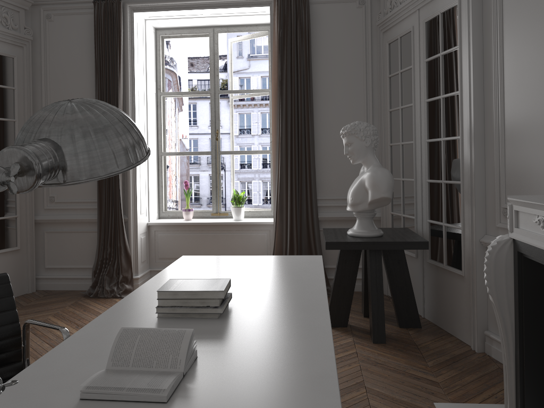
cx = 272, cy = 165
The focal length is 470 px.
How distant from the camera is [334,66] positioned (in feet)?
16.1

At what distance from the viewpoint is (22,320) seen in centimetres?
413

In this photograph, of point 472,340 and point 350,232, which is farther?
point 350,232

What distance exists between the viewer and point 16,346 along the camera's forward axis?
1.79 meters

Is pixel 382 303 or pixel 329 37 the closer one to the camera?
pixel 382 303

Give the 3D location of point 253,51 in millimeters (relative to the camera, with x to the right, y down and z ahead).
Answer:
(-344, -2079, 8556)

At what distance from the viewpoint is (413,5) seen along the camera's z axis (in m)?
4.08

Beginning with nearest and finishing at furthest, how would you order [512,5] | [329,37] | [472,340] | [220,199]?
1. [512,5]
2. [472,340]
3. [329,37]
4. [220,199]

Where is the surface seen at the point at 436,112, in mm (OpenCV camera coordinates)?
(1321, -429, 3760)

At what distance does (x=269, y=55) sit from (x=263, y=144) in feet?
10.0

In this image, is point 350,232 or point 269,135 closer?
point 350,232

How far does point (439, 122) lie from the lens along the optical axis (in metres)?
3.72

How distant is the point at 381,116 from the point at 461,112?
4.50 ft

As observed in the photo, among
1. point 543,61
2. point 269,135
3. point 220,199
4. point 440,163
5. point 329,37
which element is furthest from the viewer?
point 269,135

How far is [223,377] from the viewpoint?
50.4 inches

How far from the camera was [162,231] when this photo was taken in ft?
17.8

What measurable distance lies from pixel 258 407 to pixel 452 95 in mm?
2999

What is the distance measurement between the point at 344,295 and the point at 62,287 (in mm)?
3169

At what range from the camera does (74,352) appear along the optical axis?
1473mm

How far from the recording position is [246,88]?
857 centimetres

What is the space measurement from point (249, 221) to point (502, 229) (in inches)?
111

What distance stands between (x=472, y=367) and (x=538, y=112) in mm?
1654

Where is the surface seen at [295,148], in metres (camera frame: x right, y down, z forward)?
(0.24, -0.18, 4.78)
